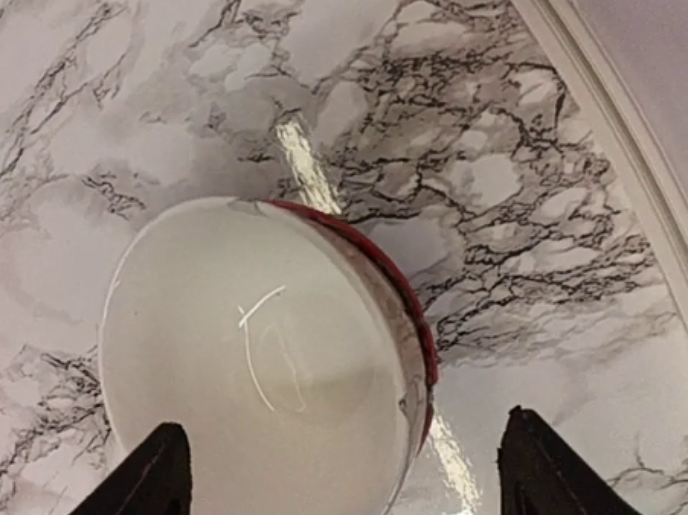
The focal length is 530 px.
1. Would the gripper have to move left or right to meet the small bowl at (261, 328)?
left
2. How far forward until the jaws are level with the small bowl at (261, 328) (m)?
0.089
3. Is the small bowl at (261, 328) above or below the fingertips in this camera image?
above
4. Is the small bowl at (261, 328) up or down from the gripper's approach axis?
down
